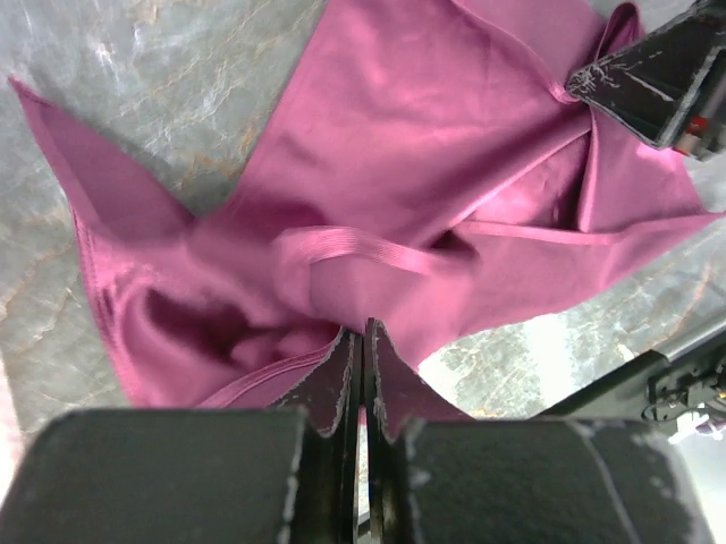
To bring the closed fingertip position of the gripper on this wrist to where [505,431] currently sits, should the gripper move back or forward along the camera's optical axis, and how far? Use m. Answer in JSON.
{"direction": "back", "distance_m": 0.116}

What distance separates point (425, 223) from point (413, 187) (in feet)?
0.08

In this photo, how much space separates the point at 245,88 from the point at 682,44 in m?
0.23

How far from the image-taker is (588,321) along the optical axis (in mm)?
381

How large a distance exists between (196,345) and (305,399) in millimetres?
190

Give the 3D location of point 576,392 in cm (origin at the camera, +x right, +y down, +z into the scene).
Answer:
(19.3, 11.0, 41.1)

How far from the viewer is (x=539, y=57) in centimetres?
27.9

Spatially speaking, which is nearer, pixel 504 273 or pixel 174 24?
pixel 174 24

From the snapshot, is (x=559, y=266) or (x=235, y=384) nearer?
(x=235, y=384)

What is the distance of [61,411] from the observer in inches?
10.35

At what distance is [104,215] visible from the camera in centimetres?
21.7

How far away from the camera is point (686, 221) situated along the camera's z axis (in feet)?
1.19

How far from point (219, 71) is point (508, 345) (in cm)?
28.3

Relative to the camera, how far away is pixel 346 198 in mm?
273

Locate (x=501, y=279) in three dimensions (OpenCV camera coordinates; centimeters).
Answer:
(9.6, 0.4, 32.2)

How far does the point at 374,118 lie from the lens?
26.2 centimetres

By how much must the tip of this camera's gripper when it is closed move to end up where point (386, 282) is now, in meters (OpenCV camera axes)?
(0.013, -0.013, 0.136)

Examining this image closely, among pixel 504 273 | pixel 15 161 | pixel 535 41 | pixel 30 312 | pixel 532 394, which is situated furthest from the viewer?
pixel 532 394

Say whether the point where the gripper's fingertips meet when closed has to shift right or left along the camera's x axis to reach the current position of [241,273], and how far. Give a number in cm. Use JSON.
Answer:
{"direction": "left", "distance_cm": 7.0}

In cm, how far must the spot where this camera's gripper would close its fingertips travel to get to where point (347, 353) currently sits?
3.7

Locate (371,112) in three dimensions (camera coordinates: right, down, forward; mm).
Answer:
(1, -95, 260)

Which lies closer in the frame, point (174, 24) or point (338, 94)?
point (174, 24)

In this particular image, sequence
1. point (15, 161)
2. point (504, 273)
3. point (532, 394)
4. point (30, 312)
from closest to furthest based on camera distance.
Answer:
point (15, 161) < point (30, 312) < point (504, 273) < point (532, 394)

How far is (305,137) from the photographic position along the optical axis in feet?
0.83

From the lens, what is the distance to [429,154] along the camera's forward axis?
282 mm

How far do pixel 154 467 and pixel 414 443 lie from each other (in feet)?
0.06

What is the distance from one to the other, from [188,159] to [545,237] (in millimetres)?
239
